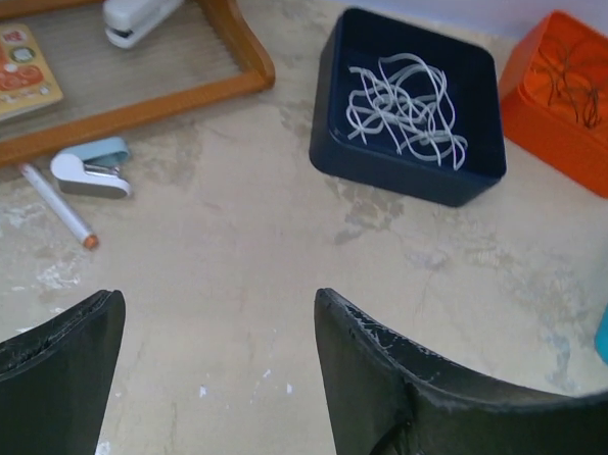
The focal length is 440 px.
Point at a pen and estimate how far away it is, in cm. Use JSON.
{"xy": [69, 216], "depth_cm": 36.7}
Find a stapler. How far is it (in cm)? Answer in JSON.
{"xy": [85, 165], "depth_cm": 37.4}
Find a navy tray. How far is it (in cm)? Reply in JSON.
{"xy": [370, 37], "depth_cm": 50.3}
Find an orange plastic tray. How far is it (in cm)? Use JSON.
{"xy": [581, 89], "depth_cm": 58.6}
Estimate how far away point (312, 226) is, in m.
0.423
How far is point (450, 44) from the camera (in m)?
0.493
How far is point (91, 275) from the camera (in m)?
0.362
